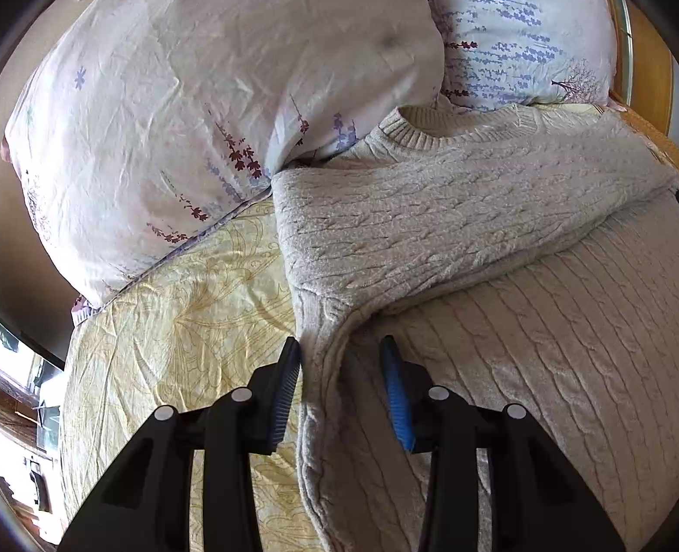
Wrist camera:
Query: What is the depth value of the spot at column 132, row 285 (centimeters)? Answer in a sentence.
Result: The spot at column 132, row 285 lies at roughly 24.2 cm from the camera.
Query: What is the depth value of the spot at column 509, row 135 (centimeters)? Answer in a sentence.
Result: The spot at column 509, row 135 lies at roughly 20.0 cm from the camera.
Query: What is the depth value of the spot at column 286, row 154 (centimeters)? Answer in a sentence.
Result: The spot at column 286, row 154 lies at roughly 20.8 cm from the camera.
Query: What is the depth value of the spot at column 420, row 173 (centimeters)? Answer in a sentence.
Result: The spot at column 420, row 173 lies at roughly 18.2 cm from the camera.
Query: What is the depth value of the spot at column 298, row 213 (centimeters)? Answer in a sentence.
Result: The spot at column 298, row 213 lies at roughly 17.7 cm from the camera.
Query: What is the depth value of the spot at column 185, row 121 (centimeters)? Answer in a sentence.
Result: The spot at column 185, row 121 lies at roughly 14.6 cm from the camera.
